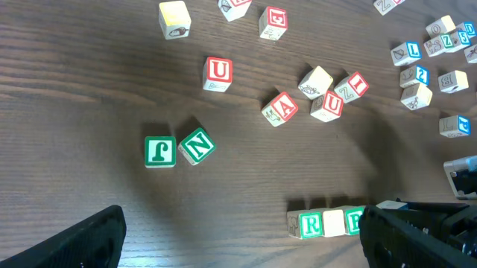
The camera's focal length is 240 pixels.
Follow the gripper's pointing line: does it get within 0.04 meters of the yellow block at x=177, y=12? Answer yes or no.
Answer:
no
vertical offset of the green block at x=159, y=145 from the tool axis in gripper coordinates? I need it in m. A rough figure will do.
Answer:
down by 0.05 meters
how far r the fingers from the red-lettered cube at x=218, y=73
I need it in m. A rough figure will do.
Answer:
0.22 meters
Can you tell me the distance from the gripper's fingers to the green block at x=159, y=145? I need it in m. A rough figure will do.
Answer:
0.18 meters
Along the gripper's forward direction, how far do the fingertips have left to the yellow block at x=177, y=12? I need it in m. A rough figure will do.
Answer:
0.25 meters
